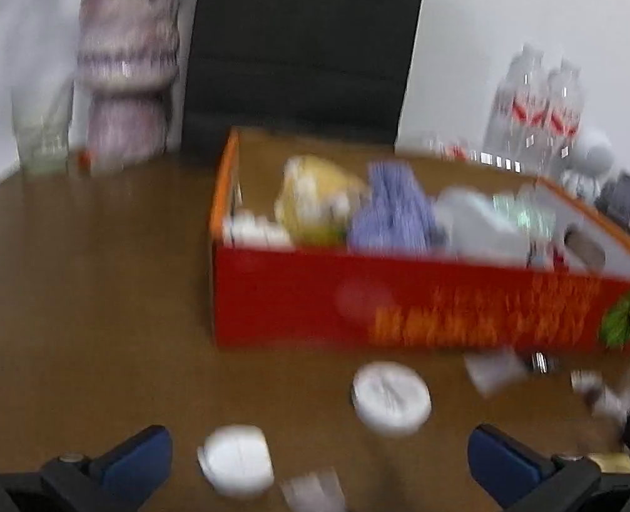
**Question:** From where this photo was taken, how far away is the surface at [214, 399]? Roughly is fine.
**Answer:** 23 centimetres

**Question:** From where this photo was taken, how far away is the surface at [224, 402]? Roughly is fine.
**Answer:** 22 centimetres

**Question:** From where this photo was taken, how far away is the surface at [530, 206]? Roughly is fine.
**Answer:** 41 centimetres

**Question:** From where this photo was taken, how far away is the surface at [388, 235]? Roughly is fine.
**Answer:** 32 centimetres

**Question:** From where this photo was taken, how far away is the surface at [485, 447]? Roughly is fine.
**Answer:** 12 centimetres

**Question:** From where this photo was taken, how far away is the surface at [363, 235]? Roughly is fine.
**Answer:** 32 centimetres

